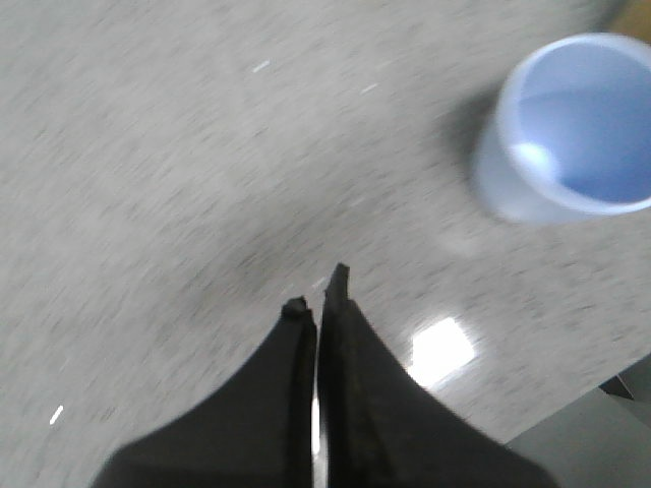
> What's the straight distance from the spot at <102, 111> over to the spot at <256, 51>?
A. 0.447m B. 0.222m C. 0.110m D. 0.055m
C
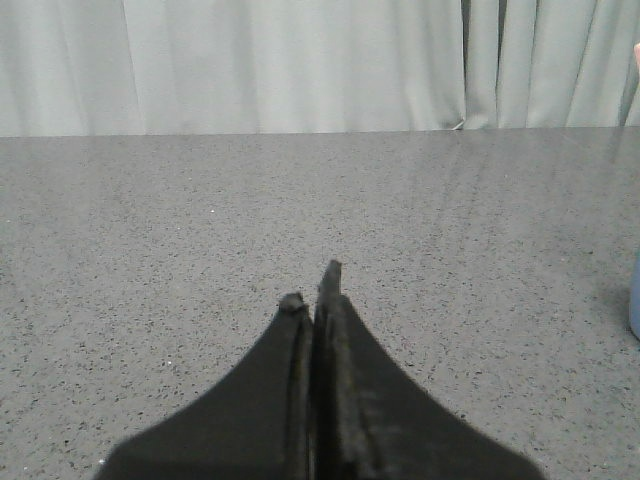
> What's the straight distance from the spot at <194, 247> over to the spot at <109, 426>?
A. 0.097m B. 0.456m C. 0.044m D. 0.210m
D
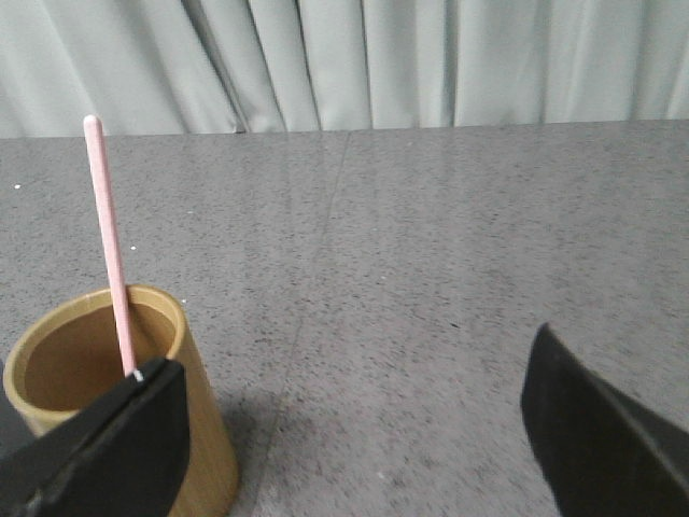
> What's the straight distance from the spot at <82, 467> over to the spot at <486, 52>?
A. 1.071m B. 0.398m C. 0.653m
C
